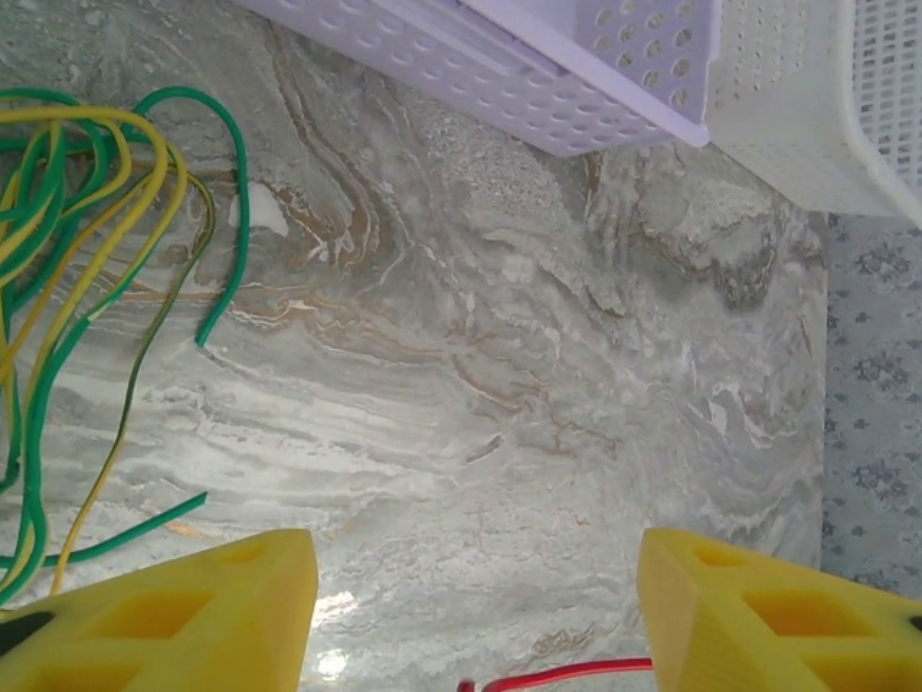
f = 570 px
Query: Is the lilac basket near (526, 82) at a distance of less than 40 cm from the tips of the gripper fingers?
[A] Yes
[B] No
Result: [A] Yes
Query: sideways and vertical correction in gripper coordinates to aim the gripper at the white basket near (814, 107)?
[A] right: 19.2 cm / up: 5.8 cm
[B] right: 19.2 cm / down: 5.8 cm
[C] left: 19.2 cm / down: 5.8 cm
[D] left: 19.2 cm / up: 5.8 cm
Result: [A] right: 19.2 cm / up: 5.8 cm
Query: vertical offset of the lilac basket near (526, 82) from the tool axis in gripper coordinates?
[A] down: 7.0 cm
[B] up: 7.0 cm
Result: [B] up: 7.0 cm
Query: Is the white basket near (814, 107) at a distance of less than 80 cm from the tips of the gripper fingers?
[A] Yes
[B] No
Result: [A] Yes
